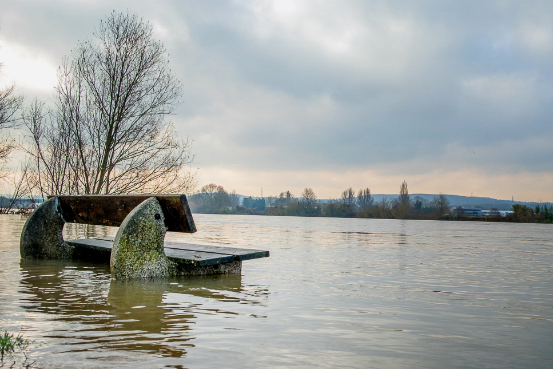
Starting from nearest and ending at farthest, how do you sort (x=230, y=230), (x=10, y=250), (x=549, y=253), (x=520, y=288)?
(x=520, y=288), (x=10, y=250), (x=549, y=253), (x=230, y=230)

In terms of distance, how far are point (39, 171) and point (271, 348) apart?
43.3 ft

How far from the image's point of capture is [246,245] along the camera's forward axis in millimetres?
14255

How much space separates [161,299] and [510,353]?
3380 mm

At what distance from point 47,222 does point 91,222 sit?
4.76 ft

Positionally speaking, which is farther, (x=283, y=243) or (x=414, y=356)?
(x=283, y=243)

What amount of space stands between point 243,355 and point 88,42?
48.7ft

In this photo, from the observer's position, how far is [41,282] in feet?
20.7

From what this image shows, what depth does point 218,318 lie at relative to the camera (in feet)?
14.9

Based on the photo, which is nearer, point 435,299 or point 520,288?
point 435,299

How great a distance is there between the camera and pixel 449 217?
65.8m

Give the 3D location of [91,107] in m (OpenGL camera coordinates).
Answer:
(-5.95, 2.48, -15.95)

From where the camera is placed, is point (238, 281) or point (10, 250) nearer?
point (238, 281)

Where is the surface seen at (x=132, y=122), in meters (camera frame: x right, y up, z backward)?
(-4.58, 1.96, -15.76)

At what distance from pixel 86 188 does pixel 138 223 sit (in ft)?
32.9

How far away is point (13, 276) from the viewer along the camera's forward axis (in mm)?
6736

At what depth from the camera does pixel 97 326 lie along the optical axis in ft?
13.2

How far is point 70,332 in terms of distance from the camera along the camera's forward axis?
151 inches

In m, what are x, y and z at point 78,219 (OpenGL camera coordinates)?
(-3.31, -0.59, -8.30)

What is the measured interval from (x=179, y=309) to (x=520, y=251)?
13526 millimetres

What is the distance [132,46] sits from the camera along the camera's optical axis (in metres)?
16.0

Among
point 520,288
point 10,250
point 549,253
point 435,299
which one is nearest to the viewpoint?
point 435,299

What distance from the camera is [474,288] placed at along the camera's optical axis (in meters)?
7.14
